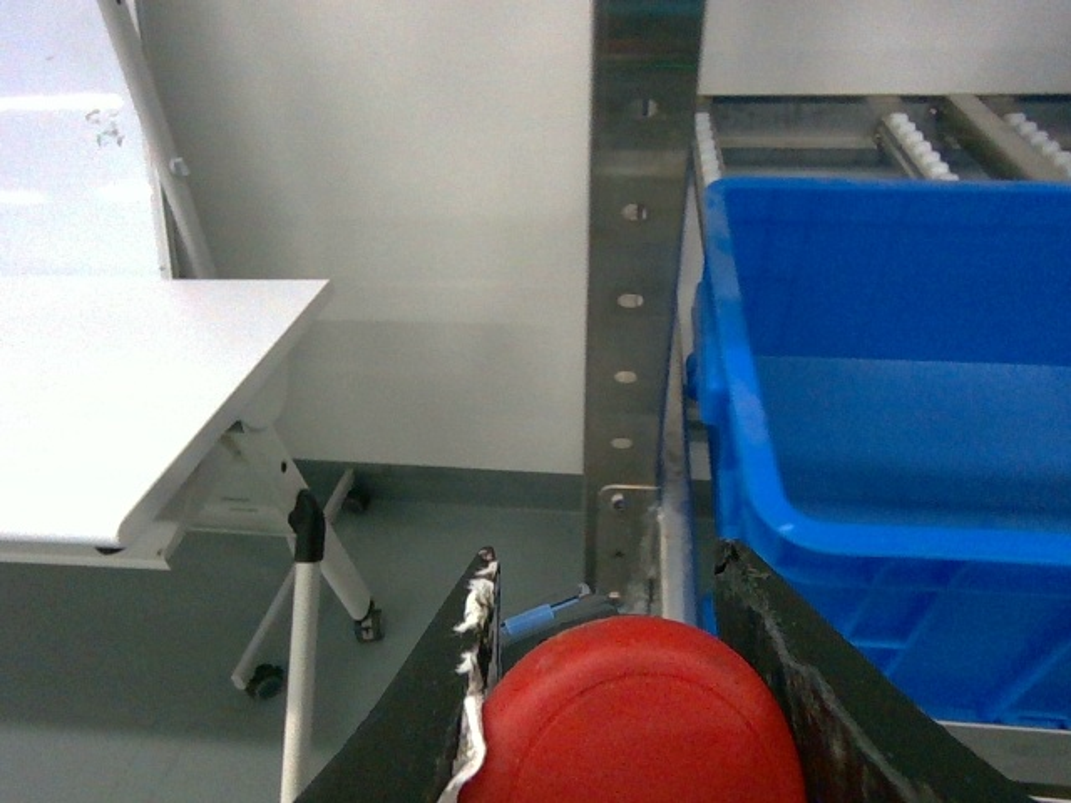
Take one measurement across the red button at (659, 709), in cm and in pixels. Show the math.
Real span ≈ 3.2 cm
Endpoints: (484, 709), (778, 709)
Span in the image = 778 − 484 = 294 px
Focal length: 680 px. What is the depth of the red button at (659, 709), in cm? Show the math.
Distance from the camera = focal length × real span / span in the image = 680 × 3.2 / 294 = 7.4 cm
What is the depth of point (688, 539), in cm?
43.6
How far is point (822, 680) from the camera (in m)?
0.069
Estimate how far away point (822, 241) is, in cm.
51.8
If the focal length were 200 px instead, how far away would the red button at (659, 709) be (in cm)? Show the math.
Distance from the camera = focal length × real span / span in the image = 200 × 3.2 / 294 = 2.2 cm
